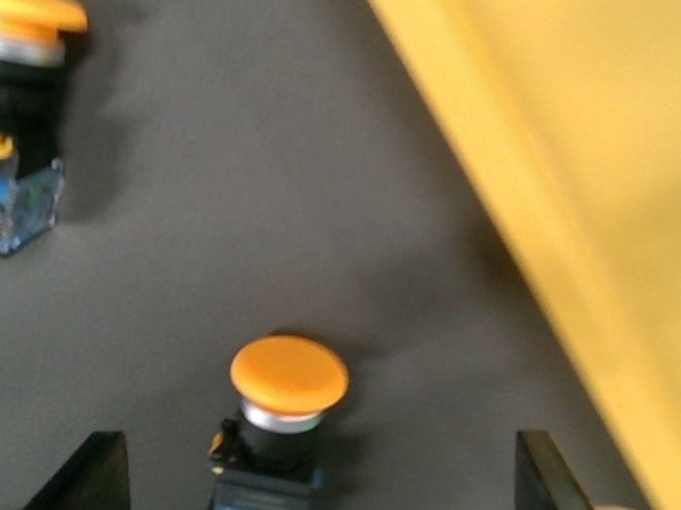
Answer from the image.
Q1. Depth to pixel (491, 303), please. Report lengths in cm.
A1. 24.0 cm.

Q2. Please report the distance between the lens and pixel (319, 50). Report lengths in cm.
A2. 21.2 cm.

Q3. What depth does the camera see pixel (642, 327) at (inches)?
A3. 9.4 in.

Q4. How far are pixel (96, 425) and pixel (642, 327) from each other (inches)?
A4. 8.1 in.

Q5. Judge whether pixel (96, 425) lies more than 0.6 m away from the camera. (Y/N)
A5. N.

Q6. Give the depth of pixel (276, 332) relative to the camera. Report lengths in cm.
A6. 24.5 cm.

